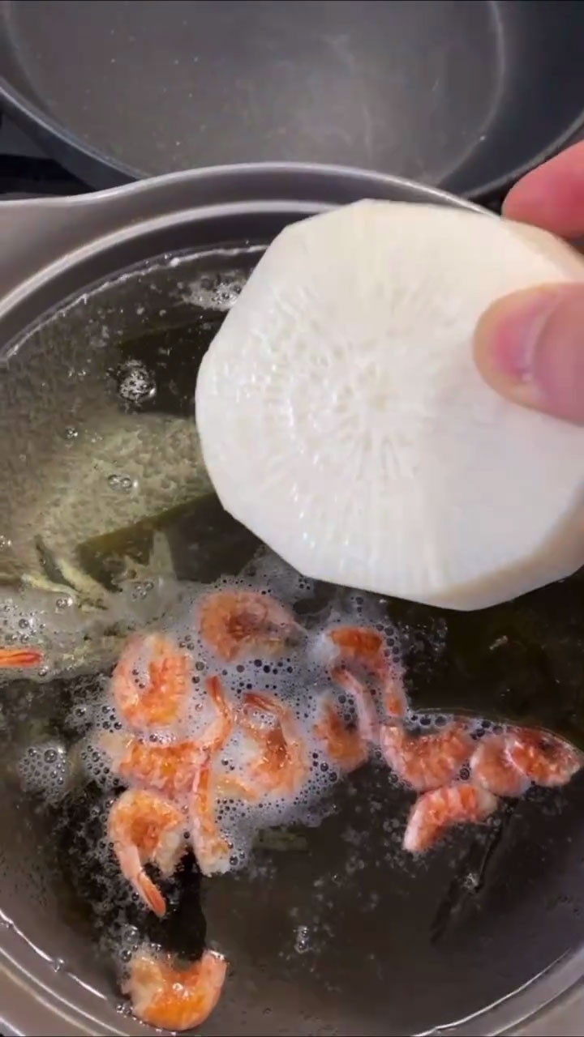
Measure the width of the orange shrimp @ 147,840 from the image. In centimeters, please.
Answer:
about 1.8 cm
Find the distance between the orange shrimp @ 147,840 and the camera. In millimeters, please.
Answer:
about 361 mm
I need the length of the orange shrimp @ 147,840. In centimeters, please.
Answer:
about 3.1 cm
